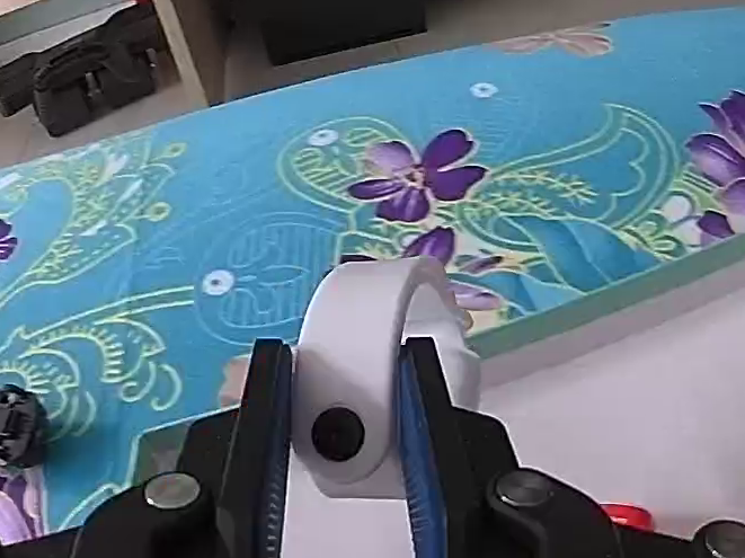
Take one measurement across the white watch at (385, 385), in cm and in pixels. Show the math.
Actual span ~ 4.5 cm
Edge pixels: (384, 499), (388, 260)
Span in pixels = sqrt((388 - 384)**2 + (499 - 260)**2) = 239 px
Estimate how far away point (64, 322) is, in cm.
31.3
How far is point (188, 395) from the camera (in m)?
0.272
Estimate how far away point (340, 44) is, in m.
1.316
